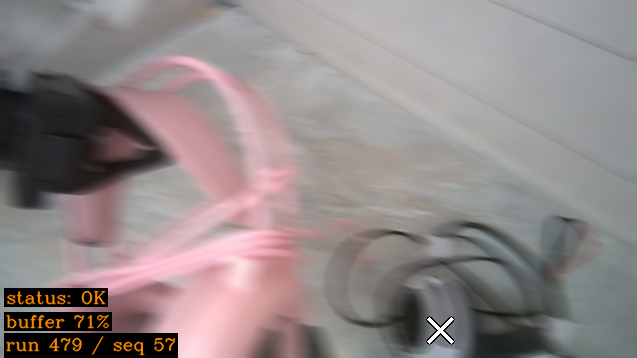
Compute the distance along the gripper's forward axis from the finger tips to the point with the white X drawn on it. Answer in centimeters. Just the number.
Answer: 11.8
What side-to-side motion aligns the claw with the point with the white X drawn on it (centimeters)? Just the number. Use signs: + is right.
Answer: +15.6
